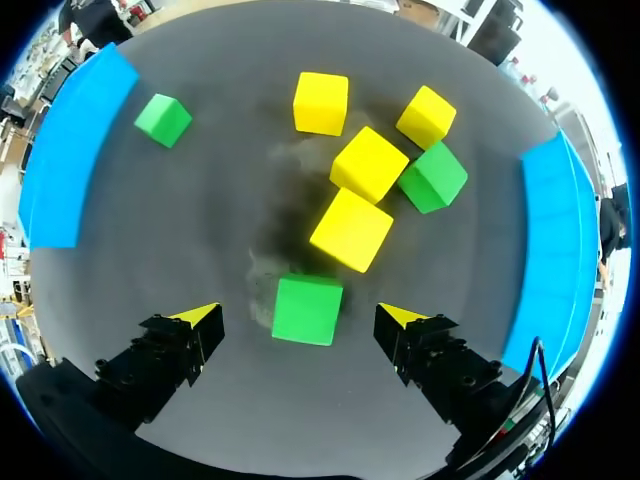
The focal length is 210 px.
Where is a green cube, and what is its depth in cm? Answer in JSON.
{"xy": [307, 310], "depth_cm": 9.1}
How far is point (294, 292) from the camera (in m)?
0.092
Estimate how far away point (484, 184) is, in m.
0.122
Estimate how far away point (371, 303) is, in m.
0.118
